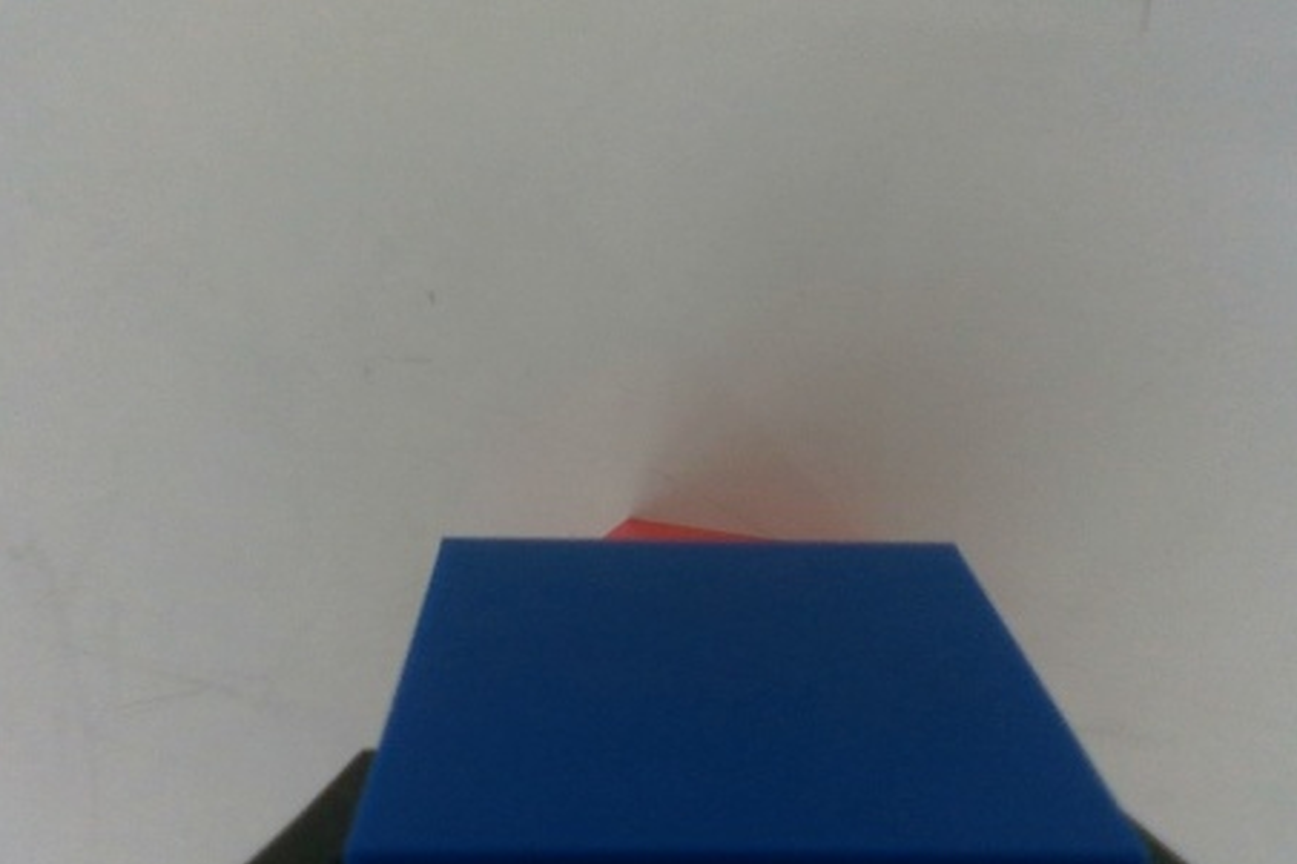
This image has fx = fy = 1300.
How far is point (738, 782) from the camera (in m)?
0.11
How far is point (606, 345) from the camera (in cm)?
23.8
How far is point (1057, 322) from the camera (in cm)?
23.8
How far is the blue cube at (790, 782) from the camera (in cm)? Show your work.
Actual size ≈ 6.0 cm
Edge pixels: (368, 782), (1100, 782)
Size in the image = 1100 − 368 = 732 px
Depth = focal length × actual size / size in the image = 1300 × 6.0 / 732 = 10.7 cm
